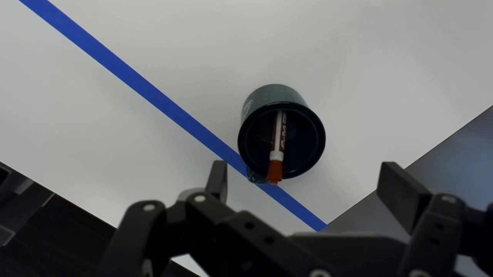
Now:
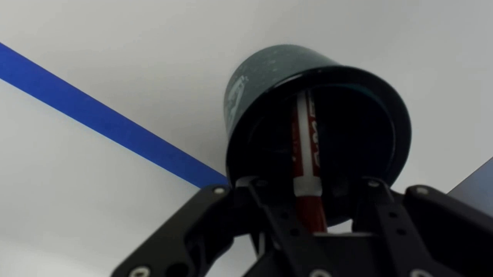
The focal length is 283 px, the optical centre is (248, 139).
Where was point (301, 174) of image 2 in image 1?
[273, 149]
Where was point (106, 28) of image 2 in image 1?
[187, 69]
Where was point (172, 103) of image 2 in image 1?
[214, 109]
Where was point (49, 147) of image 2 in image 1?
[147, 126]
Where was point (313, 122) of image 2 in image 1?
[284, 126]
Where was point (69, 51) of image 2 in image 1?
[167, 79]
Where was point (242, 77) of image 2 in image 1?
[251, 100]
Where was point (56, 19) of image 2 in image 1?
[164, 64]
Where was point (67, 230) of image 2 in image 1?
[146, 176]
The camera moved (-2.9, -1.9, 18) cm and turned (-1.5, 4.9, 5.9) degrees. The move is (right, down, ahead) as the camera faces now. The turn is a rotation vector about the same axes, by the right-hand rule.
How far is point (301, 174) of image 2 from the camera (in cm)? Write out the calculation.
In image 1: (273, 149)
Lens distortion: small
Without the rotation = (273, 149) rotated by (1.5, -4.9, -5.9) degrees = (249, 140)
Parallax in x = 249 − 301 = -52 px
Pixels from centre = 249 − 248 = 1 px
Depth = (focal length × move right − pixels from centre × move ahead) ÷ parallax = (283 × (-2.9) − 1 × 18) ÷ (-52) = (-820.7 − 18) ÷ (-52) = -838.7 ÷ (-52) = 16.1 cm
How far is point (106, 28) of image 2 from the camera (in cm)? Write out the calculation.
In image 1: (187, 69)
Lens distortion: small
Without the rotation = (187, 69) rotated by (1.5, -4.9, -5.9) degrees = (153, 67)
Parallax in x = 153 − 106 = 47 px
Pixels from centre = 153 − 248 = -95 px
Depth = (focal length × move right − pixels from centre × move ahead) ÷ parallax = (283 × (-2.9) − (-95) × 18) ÷ 47 = (-820.7 − (-1710)) ÷ 47 = 889.3 ÷ 47 = 18.9 cm
